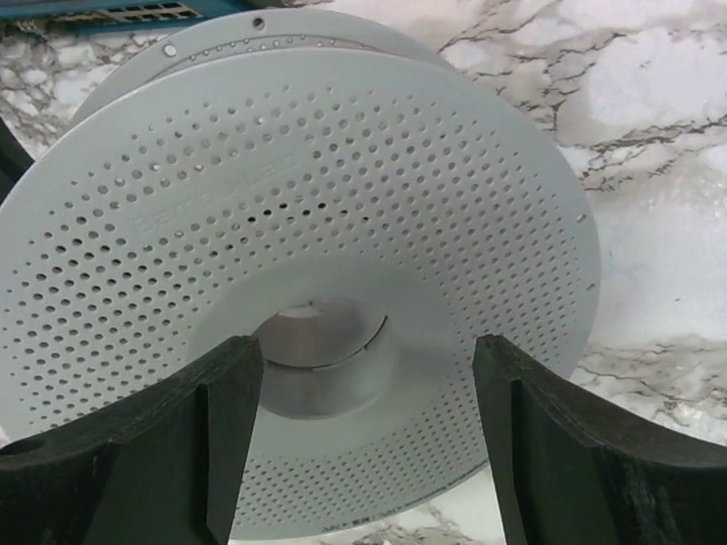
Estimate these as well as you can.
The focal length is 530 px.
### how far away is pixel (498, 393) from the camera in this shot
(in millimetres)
123 millimetres.

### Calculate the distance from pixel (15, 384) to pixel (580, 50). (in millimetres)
257 millimetres.

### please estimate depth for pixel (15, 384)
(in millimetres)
148 millimetres.

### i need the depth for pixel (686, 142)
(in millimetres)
227 millimetres.

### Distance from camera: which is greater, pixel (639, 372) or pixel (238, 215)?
Pixel (639, 372).

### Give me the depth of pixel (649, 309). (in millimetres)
238 millimetres.

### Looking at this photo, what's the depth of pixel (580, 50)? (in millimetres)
242 millimetres.

